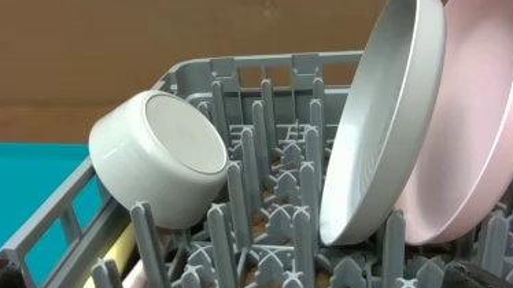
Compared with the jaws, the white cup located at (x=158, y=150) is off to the left.
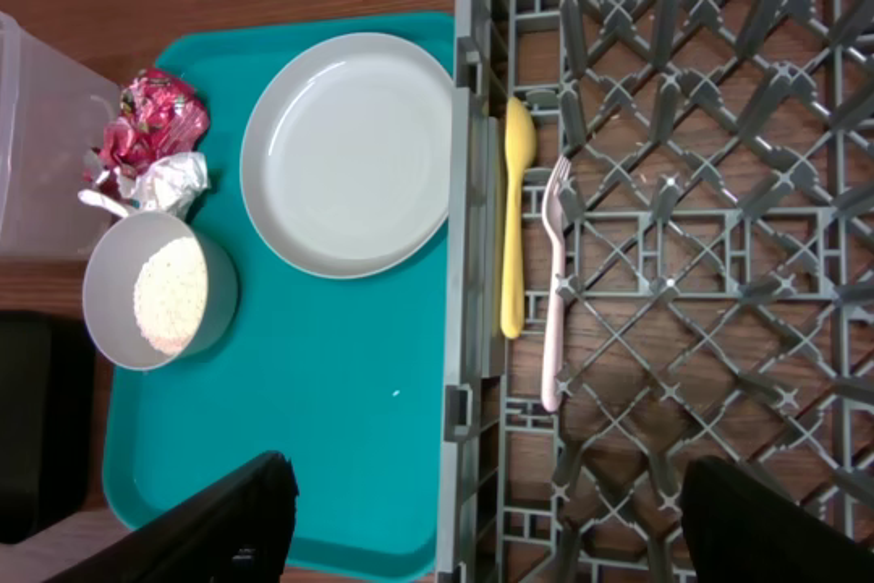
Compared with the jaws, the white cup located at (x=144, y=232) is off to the left.
